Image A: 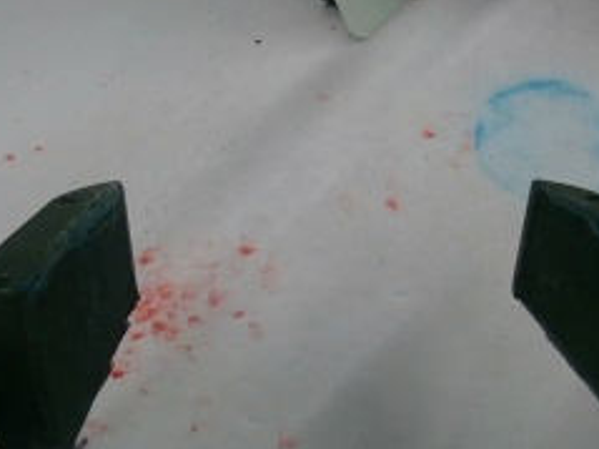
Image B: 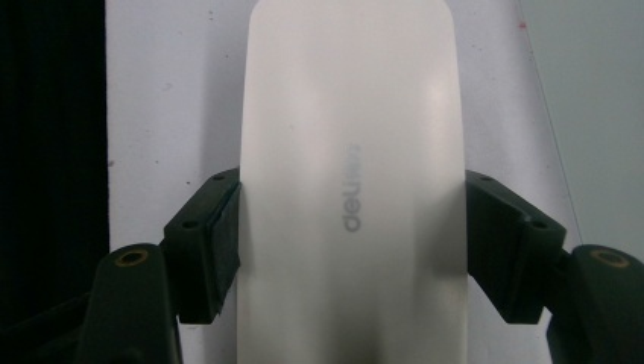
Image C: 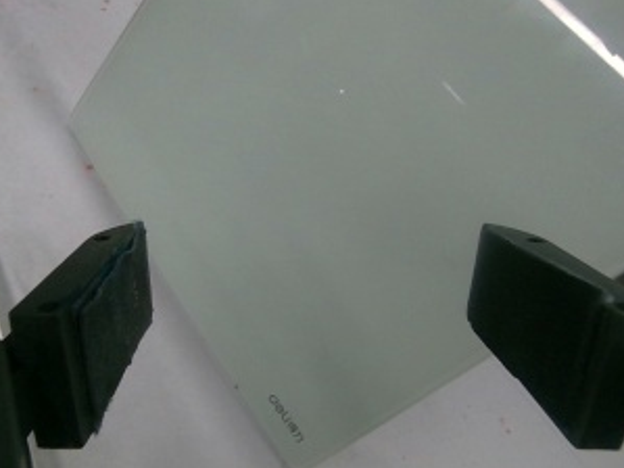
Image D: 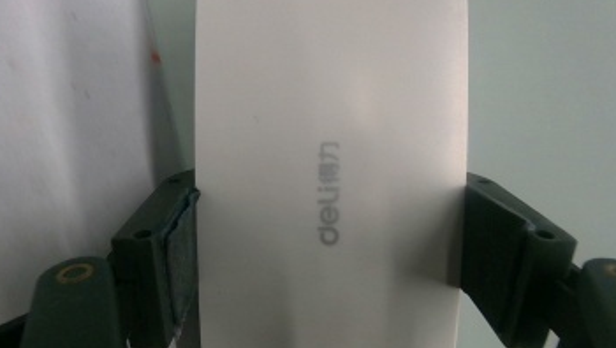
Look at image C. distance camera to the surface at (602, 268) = 14 centimeters
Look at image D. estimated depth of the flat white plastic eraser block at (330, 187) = 9 centimeters
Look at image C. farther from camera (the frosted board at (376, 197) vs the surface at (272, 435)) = the surface at (272, 435)
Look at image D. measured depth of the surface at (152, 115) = 11 centimeters
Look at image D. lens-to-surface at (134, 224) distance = 7 centimeters
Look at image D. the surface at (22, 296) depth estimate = 7 centimeters
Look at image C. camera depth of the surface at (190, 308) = 21 centimeters
